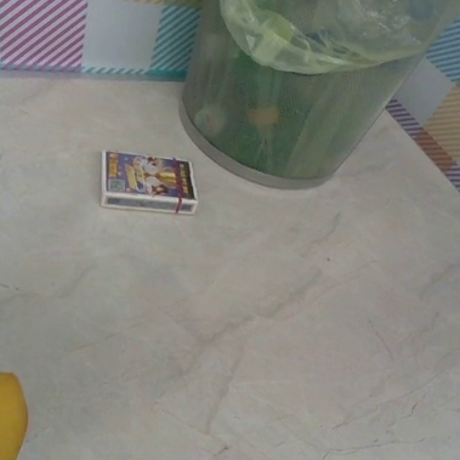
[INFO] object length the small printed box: 86 mm
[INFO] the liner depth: 393 mm
